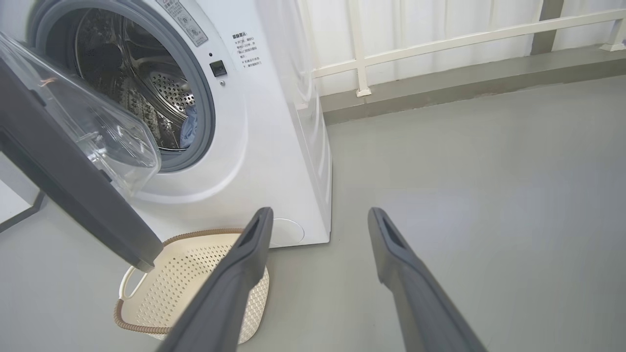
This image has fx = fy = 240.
- how far the drum near (x=146, y=82) from the spot at pixel (x=499, y=160)
- 108.2 cm
- how far the spot at pixel (x=557, y=237) from the spot at pixel (x=160, y=36)
- 82.2 cm
- how far the spot at pixel (x=57, y=286) from the spot at pixel (x=364, y=110)
- 134.3 cm
